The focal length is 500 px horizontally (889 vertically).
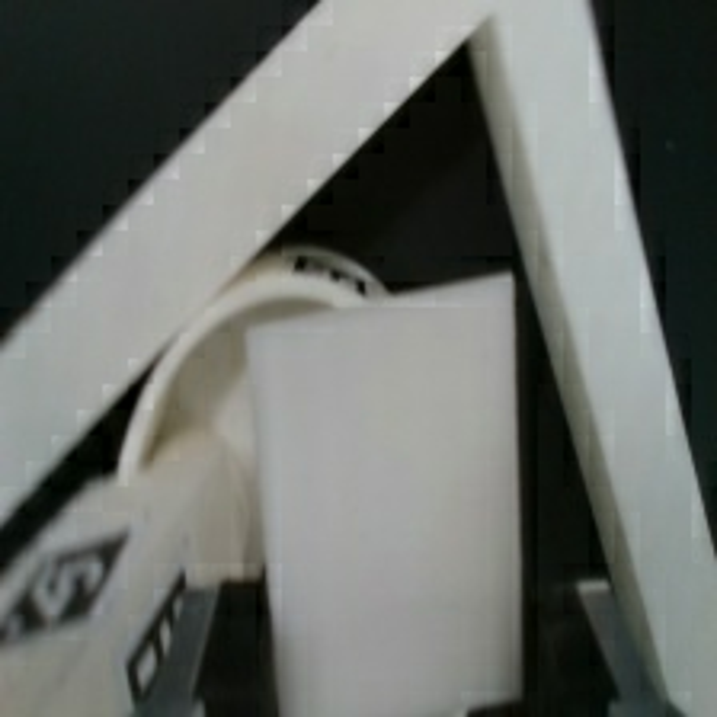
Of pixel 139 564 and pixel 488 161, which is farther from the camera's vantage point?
pixel 488 161

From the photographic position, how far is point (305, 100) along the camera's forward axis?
0.388 feet

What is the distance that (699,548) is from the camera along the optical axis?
137 millimetres

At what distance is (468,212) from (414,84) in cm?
4.1

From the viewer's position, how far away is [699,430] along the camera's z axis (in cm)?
16.3

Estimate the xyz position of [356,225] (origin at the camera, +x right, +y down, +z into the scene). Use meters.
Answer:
(-0.002, -0.022, 0.152)

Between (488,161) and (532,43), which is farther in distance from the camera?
(488,161)

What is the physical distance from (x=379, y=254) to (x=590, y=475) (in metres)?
0.074

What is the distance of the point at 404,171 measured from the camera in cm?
15.0

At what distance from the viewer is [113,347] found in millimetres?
126

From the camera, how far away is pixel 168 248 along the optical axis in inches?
4.83

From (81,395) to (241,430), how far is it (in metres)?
0.040

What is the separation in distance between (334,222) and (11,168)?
9.6 cm

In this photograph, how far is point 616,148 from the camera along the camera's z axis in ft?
0.398

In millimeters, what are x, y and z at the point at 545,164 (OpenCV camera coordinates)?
(44, -25, 122)

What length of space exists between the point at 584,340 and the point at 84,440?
148mm

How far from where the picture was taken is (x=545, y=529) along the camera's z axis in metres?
0.168

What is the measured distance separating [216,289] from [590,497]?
0.393 feet

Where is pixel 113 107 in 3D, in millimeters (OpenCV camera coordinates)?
(-72, -40, 147)

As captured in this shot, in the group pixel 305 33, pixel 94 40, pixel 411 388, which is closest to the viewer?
pixel 411 388

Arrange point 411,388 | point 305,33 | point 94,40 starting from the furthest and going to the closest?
point 94,40 > point 305,33 > point 411,388

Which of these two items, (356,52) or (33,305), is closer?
(356,52)

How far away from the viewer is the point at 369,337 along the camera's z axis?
0.268 feet
